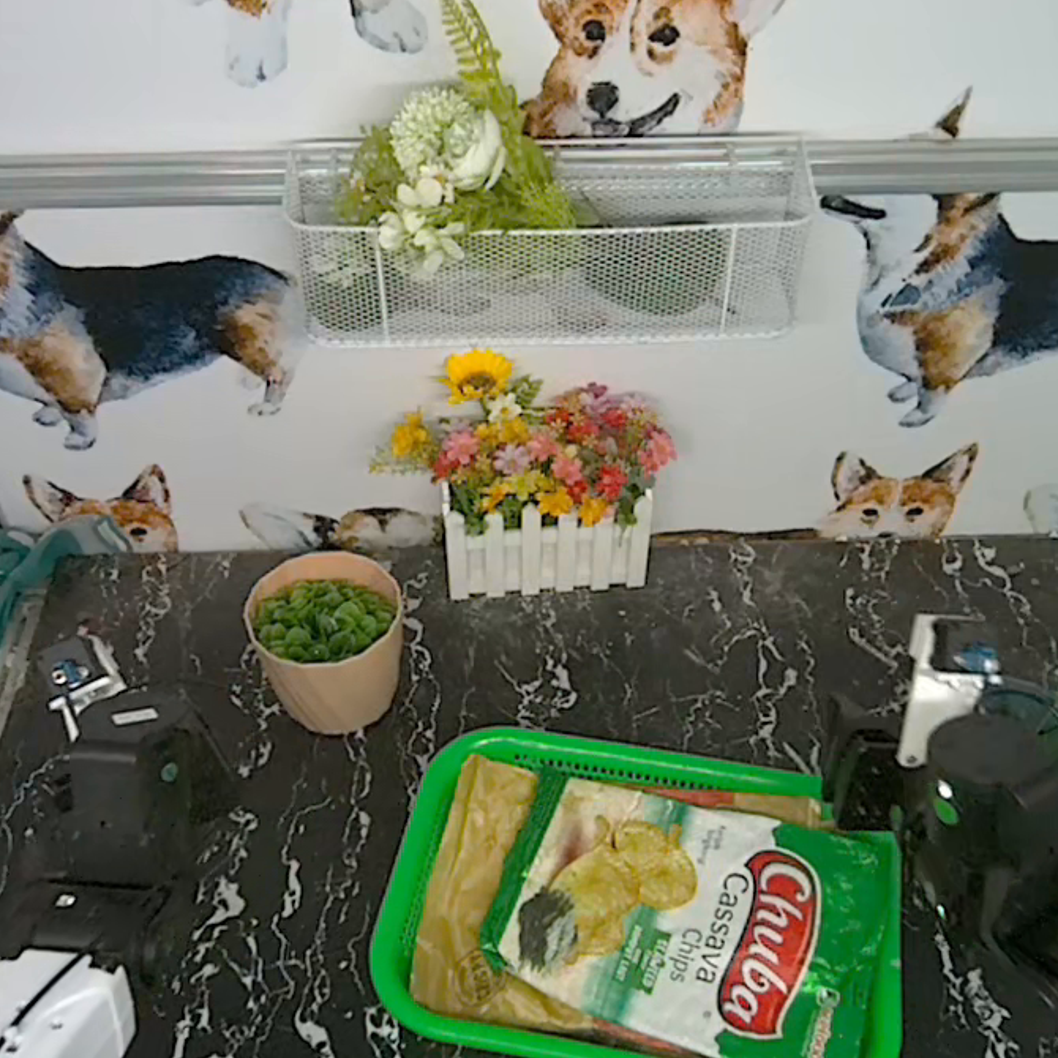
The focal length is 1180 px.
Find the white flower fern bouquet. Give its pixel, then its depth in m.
(452, 166), 0.799 m
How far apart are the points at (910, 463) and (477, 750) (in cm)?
57.5
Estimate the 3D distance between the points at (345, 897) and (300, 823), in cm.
8.5
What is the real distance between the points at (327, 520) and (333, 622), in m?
0.256
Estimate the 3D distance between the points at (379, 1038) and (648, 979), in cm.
21.9
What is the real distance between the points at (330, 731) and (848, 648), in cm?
50.9
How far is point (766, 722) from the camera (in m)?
1.101
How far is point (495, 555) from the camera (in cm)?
115.6
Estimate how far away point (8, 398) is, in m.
1.124
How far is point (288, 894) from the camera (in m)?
0.991
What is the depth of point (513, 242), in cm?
85.9
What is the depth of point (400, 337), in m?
0.922
